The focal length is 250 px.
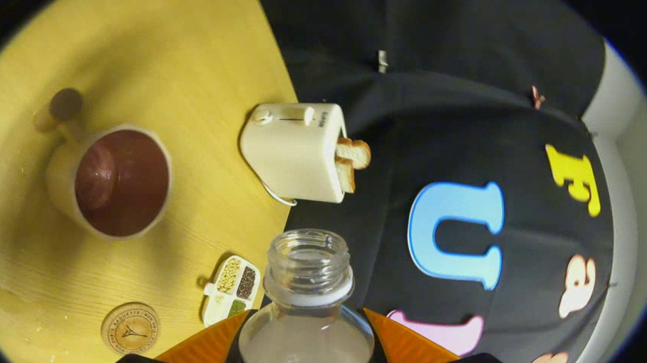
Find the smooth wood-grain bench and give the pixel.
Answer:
(162,39)

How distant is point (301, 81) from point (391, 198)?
712mm

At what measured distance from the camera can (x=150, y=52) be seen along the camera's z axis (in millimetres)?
200

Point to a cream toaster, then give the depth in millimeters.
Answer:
[295,151], 383 millimeters

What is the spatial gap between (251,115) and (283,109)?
0.258ft

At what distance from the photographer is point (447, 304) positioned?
1.588 ft

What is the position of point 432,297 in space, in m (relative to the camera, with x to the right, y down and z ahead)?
(0.271, 0.312, 0.503)

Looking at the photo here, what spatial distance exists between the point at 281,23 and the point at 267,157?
829mm

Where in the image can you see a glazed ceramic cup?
[113,181]

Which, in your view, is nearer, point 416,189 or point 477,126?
point 416,189

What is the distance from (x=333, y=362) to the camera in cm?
7.5

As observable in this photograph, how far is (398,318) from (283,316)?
1.766 ft

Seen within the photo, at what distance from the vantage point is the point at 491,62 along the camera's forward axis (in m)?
0.747

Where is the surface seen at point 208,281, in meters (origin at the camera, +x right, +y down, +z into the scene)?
(-0.185, 0.181, 0.339)

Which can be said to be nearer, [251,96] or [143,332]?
[143,332]

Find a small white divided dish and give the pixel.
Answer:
(231, 290)

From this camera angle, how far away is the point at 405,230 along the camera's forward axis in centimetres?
61.0

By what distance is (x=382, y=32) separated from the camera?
0.805m

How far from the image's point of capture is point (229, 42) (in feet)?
1.157

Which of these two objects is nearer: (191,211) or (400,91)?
(191,211)

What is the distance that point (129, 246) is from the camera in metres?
0.203

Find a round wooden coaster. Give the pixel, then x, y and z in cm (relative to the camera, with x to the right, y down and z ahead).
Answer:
[131,328], at (-22.1, 18.4, 17.1)
